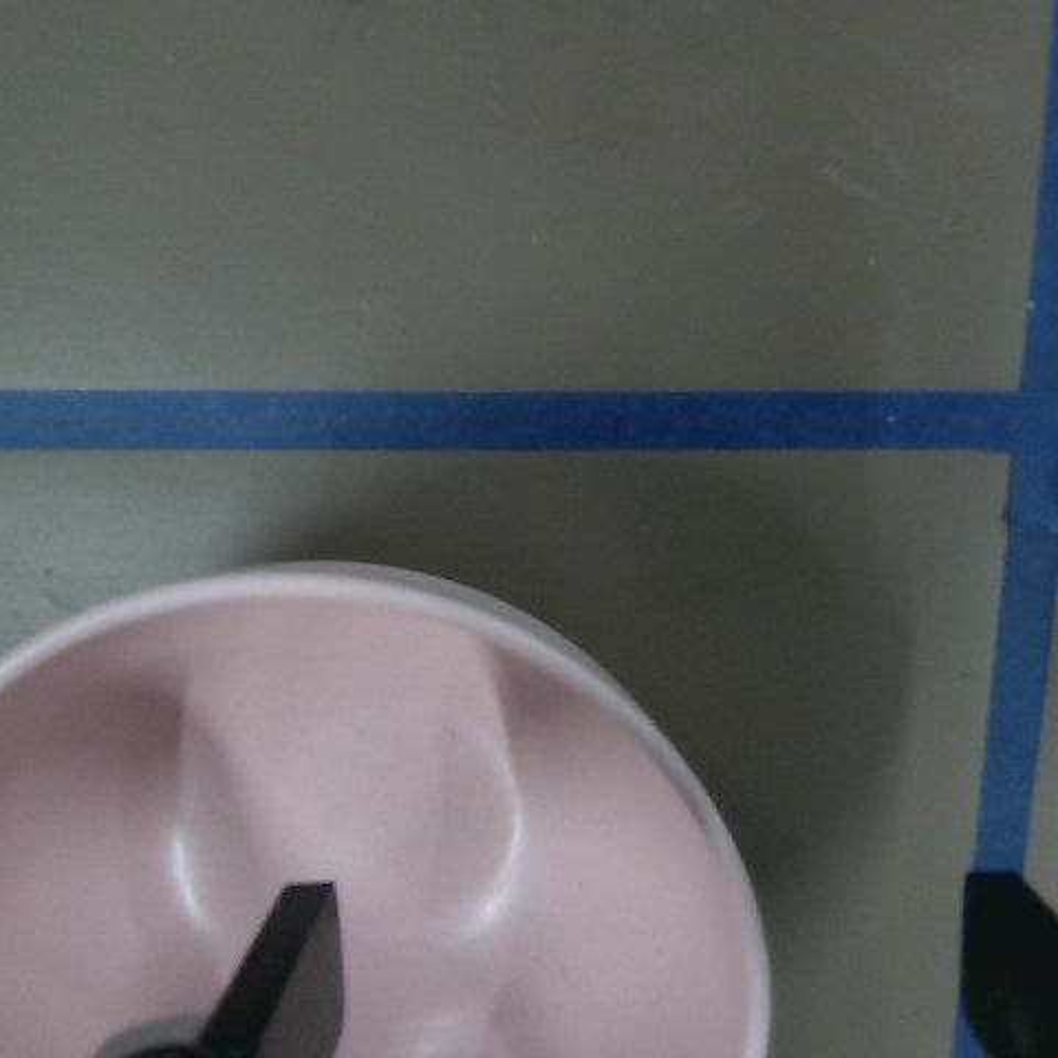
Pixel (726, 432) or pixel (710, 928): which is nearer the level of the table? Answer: Pixel (726, 432)
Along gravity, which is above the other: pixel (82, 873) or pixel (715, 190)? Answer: Pixel (82, 873)
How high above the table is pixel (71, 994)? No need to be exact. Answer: Roughly 3 centimetres
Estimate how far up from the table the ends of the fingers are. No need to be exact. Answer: Roughly 3 centimetres
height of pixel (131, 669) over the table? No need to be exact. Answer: Roughly 2 centimetres
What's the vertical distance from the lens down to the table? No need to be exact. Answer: Roughly 17 centimetres
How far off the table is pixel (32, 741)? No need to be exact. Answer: Roughly 3 centimetres
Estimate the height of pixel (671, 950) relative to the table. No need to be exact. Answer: Roughly 3 centimetres
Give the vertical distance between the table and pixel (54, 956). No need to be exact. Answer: Roughly 3 centimetres
